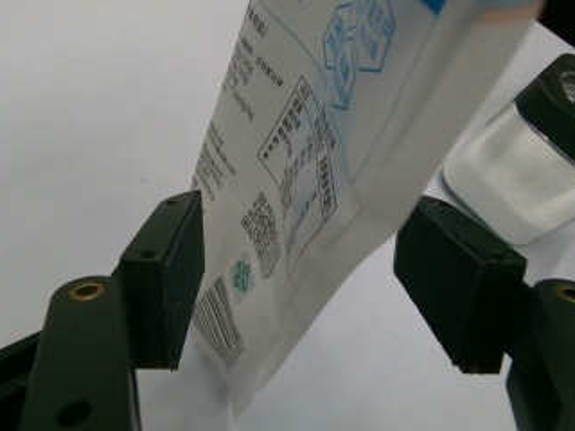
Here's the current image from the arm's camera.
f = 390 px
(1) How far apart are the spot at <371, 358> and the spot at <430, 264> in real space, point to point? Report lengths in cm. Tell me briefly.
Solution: Around 10.4 cm, point to point.
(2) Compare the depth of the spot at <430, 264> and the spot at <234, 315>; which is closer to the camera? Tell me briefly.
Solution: The spot at <430, 264> is closer to the camera.
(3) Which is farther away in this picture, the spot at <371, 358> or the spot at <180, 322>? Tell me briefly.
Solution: That would be the spot at <371, 358>.
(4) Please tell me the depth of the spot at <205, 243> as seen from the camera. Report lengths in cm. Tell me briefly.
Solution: It's 12.4 cm away.
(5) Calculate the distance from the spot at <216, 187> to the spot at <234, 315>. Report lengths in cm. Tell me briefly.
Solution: ~4.1 cm
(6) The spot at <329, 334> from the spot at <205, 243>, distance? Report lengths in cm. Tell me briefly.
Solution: About 8.6 cm apart.
